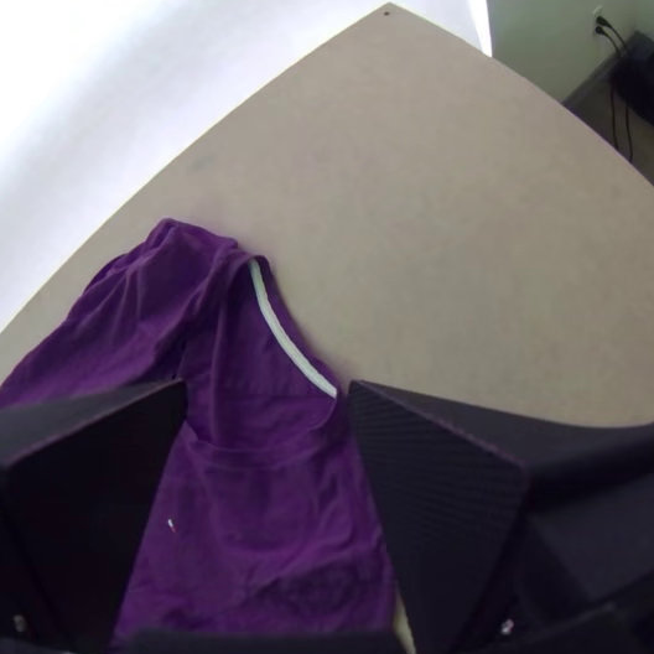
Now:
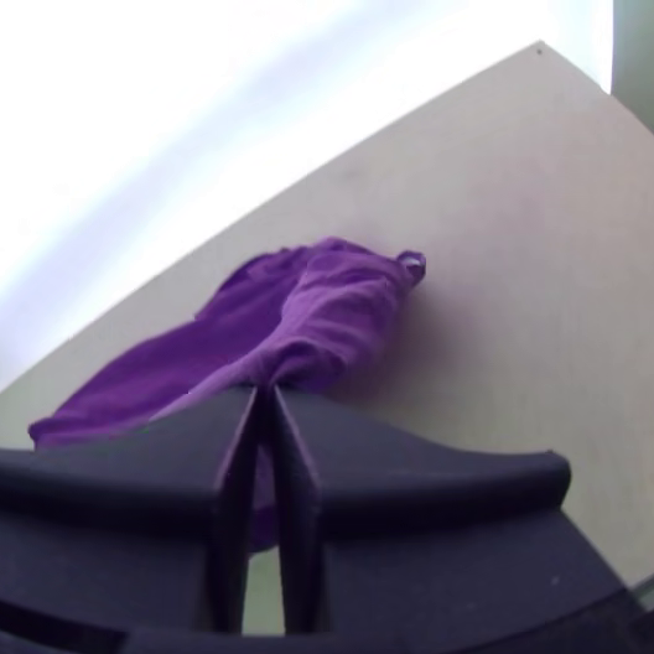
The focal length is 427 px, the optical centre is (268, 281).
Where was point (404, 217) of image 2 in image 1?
[251, 195]
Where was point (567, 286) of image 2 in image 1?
[426, 235]
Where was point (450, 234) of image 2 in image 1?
[296, 203]
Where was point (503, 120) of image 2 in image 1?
[350, 84]
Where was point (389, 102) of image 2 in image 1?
[244, 89]
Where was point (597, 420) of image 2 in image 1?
[481, 372]
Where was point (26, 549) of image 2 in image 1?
on the gripper
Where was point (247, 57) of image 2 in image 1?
[91, 64]
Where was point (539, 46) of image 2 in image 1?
[388, 8]
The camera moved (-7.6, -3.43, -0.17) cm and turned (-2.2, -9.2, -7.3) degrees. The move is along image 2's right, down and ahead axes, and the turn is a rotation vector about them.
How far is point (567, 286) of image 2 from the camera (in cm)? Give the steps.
Same point in image 1: (426, 235)
Lens distortion: too large to triangulate
Depth ≈ 29.9 cm
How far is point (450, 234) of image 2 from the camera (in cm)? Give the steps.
Same point in image 1: (296, 203)
Lens distortion: too large to triangulate
Depth ≈ 37.8 cm
